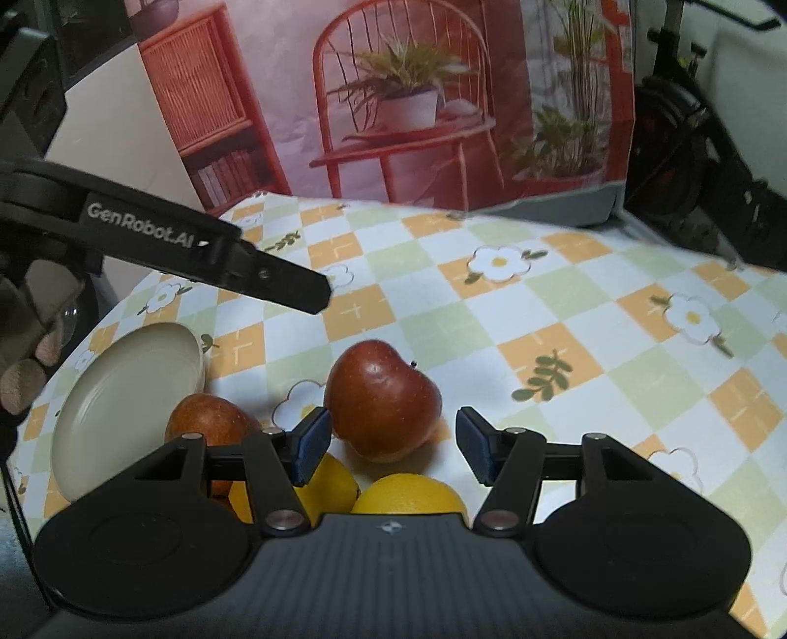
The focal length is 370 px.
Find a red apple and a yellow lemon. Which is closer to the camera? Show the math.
Red apple: at (383, 404), depth ≈ 17.1 cm
Yellow lemon: at (403, 493), depth ≈ 13.7 cm
Depths: 13.7 < 17.1
Closer: yellow lemon
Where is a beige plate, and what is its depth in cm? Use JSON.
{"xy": [113, 418], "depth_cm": 25.7}
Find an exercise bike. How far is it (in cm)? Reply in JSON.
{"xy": [687, 165], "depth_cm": 75.5}
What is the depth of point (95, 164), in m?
0.801
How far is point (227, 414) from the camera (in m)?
0.183
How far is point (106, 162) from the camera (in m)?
0.814
